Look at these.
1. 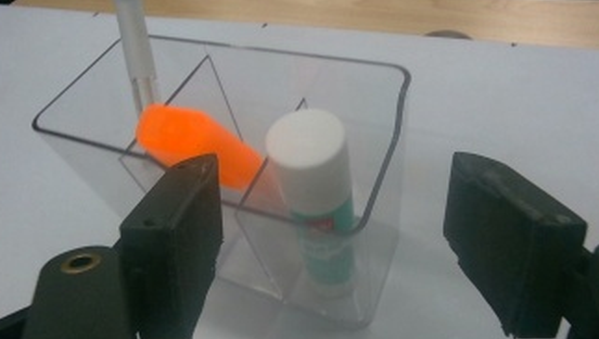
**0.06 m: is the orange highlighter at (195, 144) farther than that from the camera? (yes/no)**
Yes

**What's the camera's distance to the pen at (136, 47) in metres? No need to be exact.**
0.17

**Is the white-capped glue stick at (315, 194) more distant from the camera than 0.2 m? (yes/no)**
No

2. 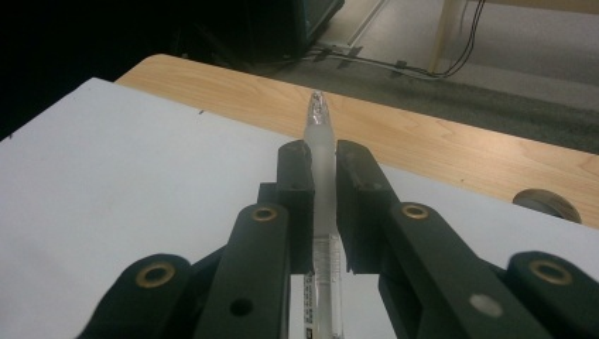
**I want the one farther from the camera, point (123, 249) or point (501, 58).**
point (501, 58)

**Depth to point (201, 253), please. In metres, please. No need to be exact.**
0.25

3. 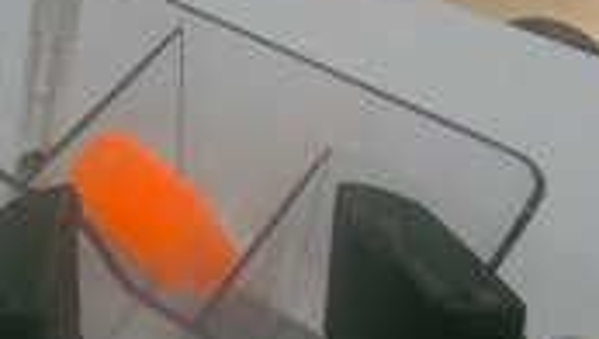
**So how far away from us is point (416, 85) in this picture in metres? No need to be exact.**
0.32

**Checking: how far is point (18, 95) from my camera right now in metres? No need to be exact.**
0.19

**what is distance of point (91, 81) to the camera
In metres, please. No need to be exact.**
0.19

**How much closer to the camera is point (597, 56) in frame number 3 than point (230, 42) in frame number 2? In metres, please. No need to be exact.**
1.05

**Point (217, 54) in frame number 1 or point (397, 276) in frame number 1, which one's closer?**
point (217, 54) in frame number 1

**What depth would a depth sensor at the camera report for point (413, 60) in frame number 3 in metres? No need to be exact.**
0.33

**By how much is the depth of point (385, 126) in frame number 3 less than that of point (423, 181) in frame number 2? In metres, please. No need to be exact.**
0.10

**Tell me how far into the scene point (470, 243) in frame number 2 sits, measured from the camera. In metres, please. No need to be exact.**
0.23

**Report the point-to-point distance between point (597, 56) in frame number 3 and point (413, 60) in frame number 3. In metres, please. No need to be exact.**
0.07

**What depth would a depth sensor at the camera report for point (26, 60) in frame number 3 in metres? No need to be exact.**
0.18

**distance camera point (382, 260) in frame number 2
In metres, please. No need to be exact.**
0.08

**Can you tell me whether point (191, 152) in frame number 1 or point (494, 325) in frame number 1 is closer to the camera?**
point (191, 152) in frame number 1

